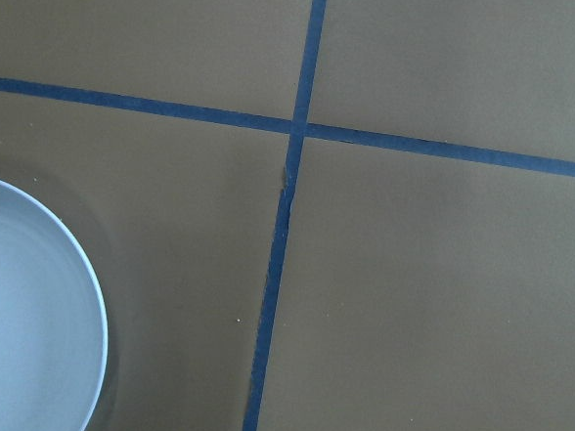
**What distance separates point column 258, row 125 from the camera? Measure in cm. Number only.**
32.2

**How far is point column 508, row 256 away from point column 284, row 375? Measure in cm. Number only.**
17.8

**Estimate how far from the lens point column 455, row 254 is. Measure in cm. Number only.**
31.8

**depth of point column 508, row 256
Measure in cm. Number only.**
31.7

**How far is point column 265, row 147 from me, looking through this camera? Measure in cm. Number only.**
32.2

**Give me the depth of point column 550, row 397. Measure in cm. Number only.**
31.4

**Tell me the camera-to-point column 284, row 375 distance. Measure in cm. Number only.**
31.9

